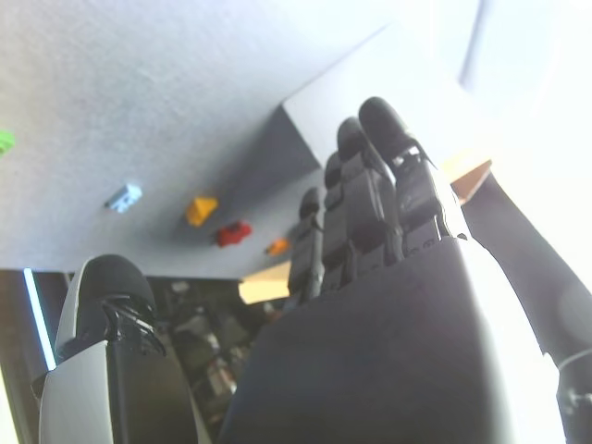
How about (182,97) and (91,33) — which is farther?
(182,97)

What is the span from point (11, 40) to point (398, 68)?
286mm

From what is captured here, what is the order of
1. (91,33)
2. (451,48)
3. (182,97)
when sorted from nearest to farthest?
1. (91,33)
2. (182,97)
3. (451,48)

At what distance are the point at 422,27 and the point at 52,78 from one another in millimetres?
342

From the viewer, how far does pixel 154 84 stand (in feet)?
0.779

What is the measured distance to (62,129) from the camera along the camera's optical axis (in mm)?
230

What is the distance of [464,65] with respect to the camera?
43.6cm

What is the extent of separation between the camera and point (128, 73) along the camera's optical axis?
220mm

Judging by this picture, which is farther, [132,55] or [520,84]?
[520,84]

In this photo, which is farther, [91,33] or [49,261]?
[49,261]

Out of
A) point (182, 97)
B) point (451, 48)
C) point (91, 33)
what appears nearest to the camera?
point (91, 33)

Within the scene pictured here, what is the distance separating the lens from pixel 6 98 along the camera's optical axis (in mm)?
192

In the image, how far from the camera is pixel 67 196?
288 mm

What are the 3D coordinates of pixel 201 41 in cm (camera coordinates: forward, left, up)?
(22.6, 8.6, 14.6)

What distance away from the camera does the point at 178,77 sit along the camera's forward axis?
0.242 meters

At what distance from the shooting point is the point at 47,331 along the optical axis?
21.12 inches

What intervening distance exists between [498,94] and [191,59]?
417mm

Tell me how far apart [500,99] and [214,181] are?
0.421 m

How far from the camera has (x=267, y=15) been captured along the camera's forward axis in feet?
0.769

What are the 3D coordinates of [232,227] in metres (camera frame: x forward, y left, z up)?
(0.509, 0.141, 0.015)

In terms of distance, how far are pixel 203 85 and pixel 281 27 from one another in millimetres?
81

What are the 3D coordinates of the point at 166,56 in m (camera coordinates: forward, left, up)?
(0.224, 0.111, 0.133)

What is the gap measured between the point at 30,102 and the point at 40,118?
0.59 inches
